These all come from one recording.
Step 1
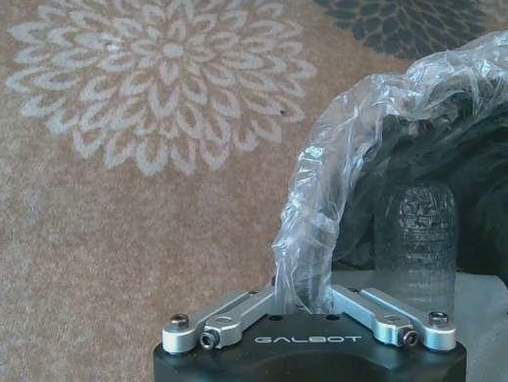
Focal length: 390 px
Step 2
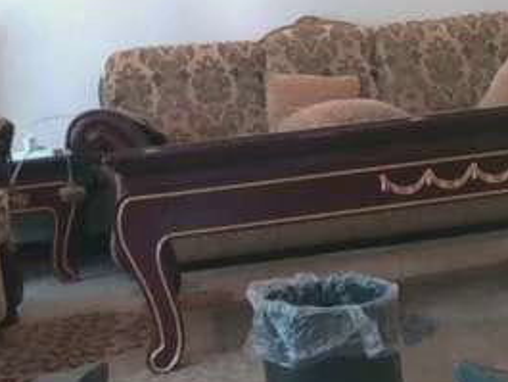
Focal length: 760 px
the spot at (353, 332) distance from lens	111 centimeters
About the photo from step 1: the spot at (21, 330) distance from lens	41 centimeters
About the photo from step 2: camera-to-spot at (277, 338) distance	112 centimeters
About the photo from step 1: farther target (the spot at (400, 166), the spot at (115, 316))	the spot at (115, 316)
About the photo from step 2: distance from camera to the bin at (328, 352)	111 centimeters
